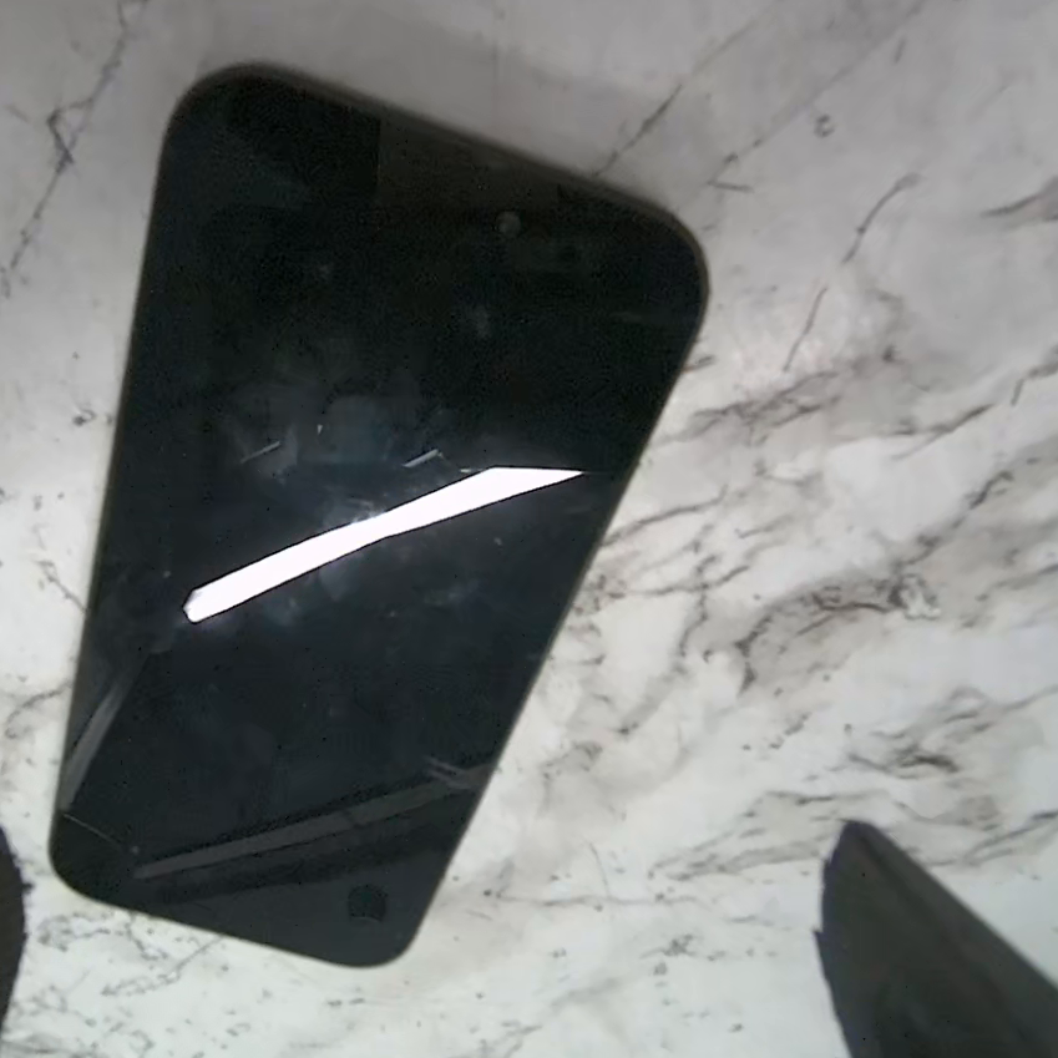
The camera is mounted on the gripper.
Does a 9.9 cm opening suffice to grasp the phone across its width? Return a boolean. true
